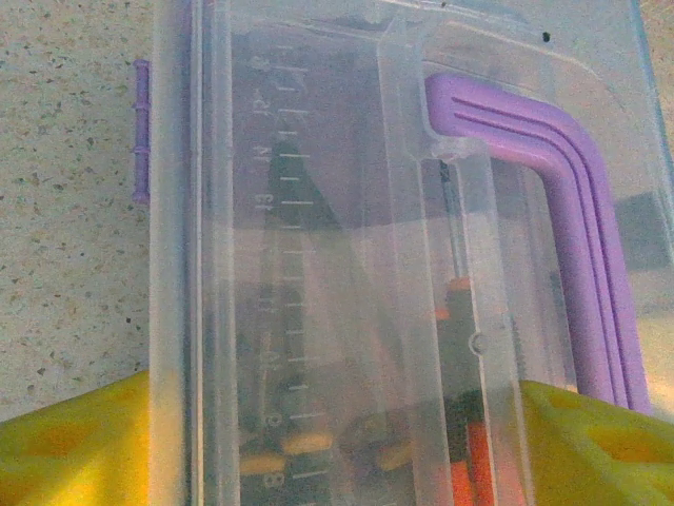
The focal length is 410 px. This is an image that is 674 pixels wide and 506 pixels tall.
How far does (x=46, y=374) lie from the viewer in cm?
16.2

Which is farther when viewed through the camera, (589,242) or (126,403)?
(589,242)

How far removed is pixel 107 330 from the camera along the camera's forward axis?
173mm

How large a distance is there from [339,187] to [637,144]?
0.23 metres

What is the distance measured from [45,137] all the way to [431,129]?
0.17 m

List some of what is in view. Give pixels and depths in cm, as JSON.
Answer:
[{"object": "slim screwdrivers", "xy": [463, 464], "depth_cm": 8.9}, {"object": "curved purple handle", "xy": [574, 242], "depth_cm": 11.9}]

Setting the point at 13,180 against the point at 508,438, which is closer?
the point at 508,438

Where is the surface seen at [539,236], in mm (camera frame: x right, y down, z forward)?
(69, -5, 139)

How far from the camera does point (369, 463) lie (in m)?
0.09

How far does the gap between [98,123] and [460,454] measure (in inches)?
7.71

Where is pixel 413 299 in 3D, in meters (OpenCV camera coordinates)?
(0.018, 0.011, 0.098)

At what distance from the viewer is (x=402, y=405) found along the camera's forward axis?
0.308ft

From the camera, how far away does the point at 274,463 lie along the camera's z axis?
0.08 meters

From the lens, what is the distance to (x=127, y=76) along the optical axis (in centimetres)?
19.4

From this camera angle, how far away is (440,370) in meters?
0.10

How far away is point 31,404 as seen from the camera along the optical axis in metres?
0.16

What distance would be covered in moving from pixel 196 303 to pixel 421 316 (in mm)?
51

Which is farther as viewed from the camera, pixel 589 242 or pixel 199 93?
pixel 589 242
